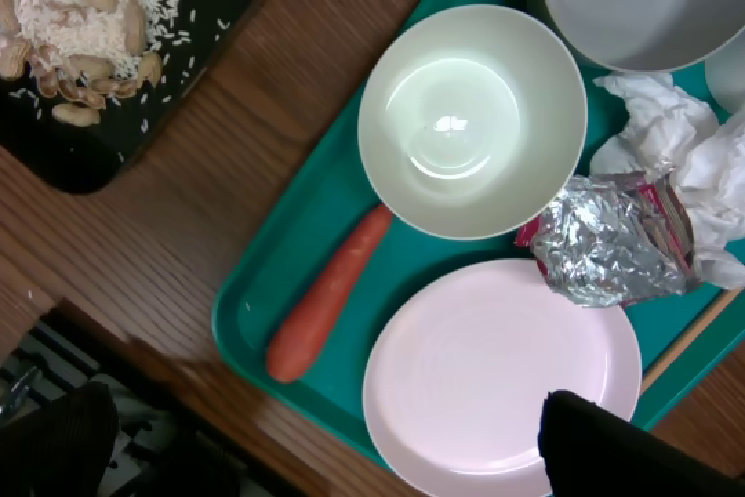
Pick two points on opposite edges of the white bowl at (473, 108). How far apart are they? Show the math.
True size ≈ 11.7 cm
Edges: (359, 122), (585, 122)
Size in the image = 585 − 359 = 226 px
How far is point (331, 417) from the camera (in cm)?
31.6
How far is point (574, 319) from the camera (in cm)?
30.3
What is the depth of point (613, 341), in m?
0.30
